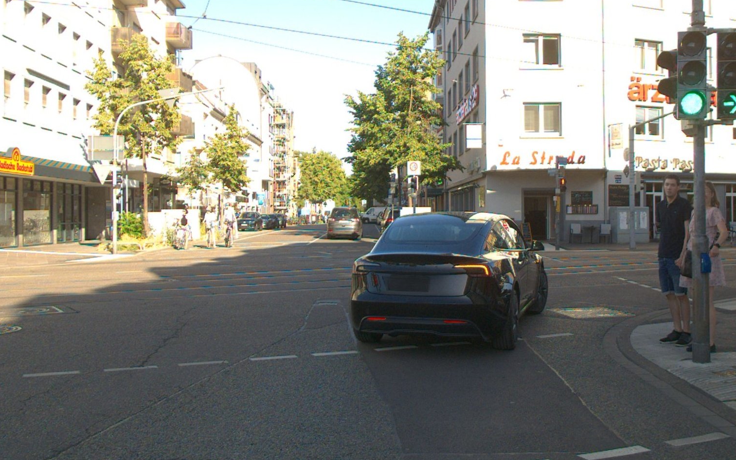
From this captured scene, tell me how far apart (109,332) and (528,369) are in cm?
496

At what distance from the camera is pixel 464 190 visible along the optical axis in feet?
149

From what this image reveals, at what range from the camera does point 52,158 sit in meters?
35.6

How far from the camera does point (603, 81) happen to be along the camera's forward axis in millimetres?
36597

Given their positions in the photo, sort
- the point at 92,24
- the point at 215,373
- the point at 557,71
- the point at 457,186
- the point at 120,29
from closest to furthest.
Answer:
the point at 215,373 → the point at 557,71 → the point at 92,24 → the point at 120,29 → the point at 457,186

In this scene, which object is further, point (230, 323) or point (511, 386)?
point (230, 323)

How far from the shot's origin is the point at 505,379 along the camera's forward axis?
696 cm

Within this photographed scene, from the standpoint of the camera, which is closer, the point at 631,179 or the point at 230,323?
the point at 230,323

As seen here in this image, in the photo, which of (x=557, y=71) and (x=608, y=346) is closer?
(x=608, y=346)

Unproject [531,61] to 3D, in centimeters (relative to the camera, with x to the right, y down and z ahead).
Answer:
(782, -764, 3696)

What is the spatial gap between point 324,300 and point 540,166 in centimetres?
2574

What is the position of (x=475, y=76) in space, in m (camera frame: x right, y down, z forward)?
(5.68, -7.72, 40.99)

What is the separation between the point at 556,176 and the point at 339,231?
11.9m

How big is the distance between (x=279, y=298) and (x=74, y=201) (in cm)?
2858

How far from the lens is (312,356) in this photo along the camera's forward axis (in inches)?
317

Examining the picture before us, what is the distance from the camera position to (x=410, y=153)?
125 ft

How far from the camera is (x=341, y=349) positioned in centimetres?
849

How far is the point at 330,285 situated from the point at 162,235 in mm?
22803

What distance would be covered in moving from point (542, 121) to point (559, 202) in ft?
20.6

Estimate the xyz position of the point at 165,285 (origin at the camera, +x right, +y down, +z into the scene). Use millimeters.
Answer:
(-3955, 1025, 15545)

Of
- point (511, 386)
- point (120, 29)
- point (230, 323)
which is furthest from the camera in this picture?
point (120, 29)

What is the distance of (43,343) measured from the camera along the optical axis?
28.6ft

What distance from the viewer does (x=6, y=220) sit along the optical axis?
31360 mm
